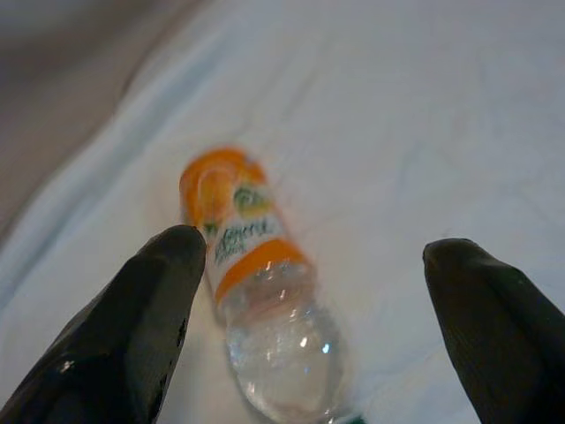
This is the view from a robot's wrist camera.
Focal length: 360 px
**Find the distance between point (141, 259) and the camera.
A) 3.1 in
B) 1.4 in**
A)

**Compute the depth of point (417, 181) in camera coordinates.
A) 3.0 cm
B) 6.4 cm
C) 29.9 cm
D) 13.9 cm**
C)

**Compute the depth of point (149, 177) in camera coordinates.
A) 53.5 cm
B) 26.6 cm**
B)

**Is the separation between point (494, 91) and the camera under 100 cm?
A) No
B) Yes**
B)

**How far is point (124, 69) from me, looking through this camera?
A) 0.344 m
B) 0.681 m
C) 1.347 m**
A)

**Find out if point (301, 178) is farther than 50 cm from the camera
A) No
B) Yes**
A)

